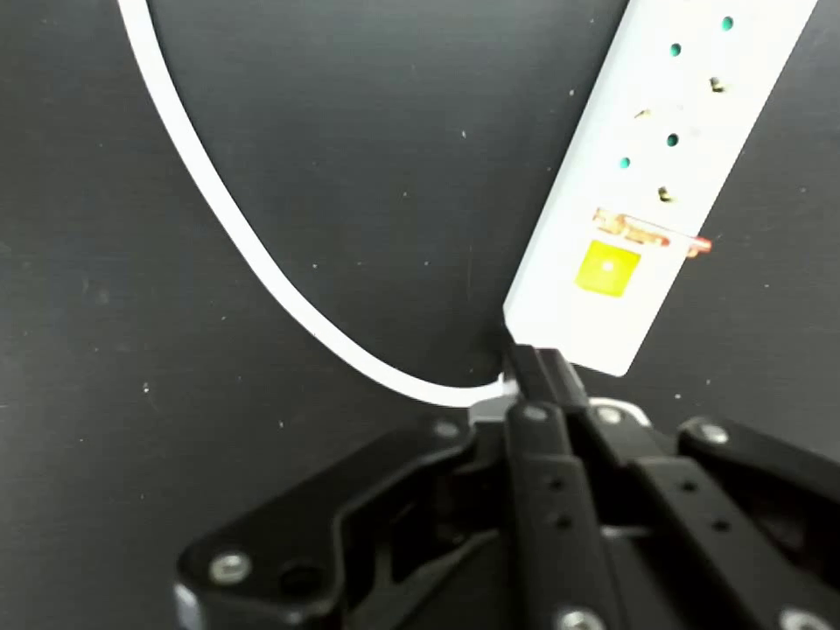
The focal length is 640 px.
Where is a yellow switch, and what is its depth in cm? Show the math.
Position in the image: (610, 263)
Endpoints: (583, 259), (629, 279)
Size in the image = √((629 - 583)² + (279 - 259)²) = 50 px
True size ≈ 2.0 cm
Distance = focal length × true size / size in the image = 640 × 2.0 / 50 = 25.6 cm
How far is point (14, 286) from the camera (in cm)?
28.6
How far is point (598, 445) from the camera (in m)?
0.119
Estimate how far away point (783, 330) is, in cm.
29.6
